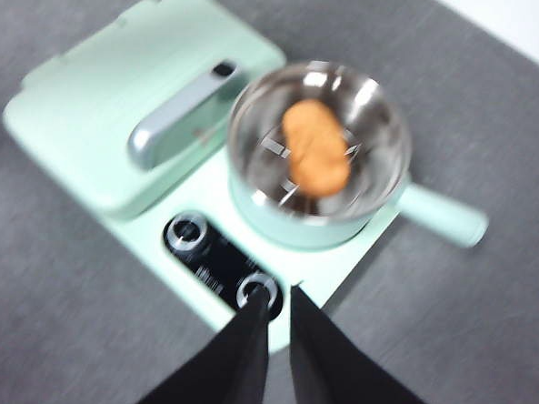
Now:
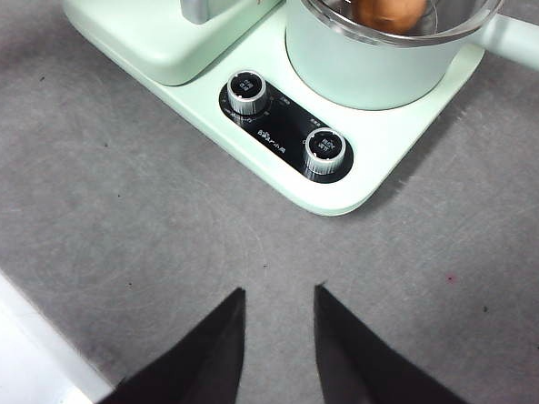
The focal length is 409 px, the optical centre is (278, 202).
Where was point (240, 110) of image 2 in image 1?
[180, 251]
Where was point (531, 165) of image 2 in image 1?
[450, 294]
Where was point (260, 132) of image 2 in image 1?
[198, 272]
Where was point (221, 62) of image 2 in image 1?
[166, 197]
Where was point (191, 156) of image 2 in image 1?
[135, 277]
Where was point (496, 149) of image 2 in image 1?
[420, 277]
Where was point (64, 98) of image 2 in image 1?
[14, 212]
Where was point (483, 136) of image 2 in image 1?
[409, 263]
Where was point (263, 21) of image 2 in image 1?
[210, 156]
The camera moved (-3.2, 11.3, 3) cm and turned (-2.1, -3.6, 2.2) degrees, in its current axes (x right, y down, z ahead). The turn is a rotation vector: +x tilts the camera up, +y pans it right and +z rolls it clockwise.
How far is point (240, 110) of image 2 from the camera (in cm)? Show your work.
Match in image 1: (180, 251)
Lens distortion: small
Without the rotation = (180, 251) rotated by (2.1, 3.6, -2.2) degrees = (209, 238)
Disparity in y = 238 - 110 = 128 px
Pixels from centre = 238 - 202 = 36 px
Depth = (focal length · move down - pixels from centre · move ahead) / disparity = (409 · 11.3 - 36 · 3) / 128 = (4621.7 - 108) / 128 = 4513.7 / 128 = 35.3 cm
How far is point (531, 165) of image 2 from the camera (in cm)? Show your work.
Match in image 1: (450, 294)
Lens distortion: small
Without the rotation = (450, 294) rotated by (2.1, 3.6, -2.2) degrees = (483, 274)
Disparity in y = 274 - 165 = 109 px
Pixels from centre = 274 - 202 = 72 px
Depth = (focal length · move down - pixels from centre · move ahead) / disparity = (409 · 11.3 - 72 · 3) / 109 = (4621.7 - 216) / 109 = 4405.7 / 109 = 40.4 cm
